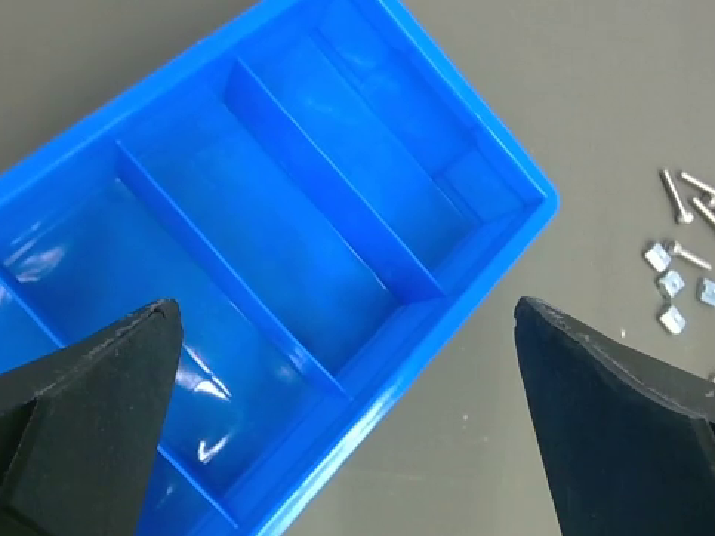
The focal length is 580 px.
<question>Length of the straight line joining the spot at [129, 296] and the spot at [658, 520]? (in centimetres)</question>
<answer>That's roughly 30.2 centimetres.</answer>
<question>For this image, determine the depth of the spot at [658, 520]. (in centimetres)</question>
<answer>It's 8.3 centimetres away.</answer>
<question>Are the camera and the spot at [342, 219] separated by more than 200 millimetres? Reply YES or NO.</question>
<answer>YES</answer>
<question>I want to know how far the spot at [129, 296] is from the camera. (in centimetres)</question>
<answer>33.0 centimetres or so.</answer>
